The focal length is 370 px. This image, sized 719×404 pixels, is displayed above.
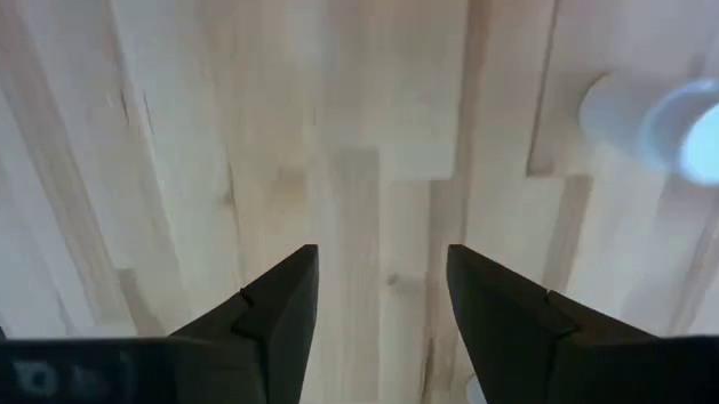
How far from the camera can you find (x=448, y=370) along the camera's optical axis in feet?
0.93

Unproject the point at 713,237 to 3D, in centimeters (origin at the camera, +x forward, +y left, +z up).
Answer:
(24.2, -23.0, -2.3)

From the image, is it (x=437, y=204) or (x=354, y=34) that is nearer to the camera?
(x=354, y=34)

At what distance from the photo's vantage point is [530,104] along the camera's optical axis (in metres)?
0.21

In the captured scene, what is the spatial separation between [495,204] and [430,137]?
0.06 meters

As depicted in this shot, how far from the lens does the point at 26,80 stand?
0.20m

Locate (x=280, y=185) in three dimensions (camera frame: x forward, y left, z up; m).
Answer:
(0.223, 0.047, 0.010)

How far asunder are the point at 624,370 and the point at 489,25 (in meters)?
0.18

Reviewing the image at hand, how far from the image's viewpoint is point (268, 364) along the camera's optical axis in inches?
2.47

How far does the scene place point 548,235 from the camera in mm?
239

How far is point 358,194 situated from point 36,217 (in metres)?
0.20

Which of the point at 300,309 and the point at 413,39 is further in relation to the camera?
the point at 413,39

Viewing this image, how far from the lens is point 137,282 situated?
0.25m

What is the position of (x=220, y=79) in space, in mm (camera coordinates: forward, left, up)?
(197, 75, 66)

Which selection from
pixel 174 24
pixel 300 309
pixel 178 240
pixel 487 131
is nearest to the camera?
pixel 300 309

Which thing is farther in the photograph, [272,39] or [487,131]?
[487,131]

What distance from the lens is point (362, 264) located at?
0.24m

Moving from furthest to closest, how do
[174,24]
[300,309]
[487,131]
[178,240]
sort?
[178,240], [487,131], [174,24], [300,309]

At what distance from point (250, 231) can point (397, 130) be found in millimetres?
110

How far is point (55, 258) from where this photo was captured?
239 mm

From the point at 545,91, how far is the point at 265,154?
6.30 inches

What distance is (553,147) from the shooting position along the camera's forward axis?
0.710 ft

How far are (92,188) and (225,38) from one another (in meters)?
0.12
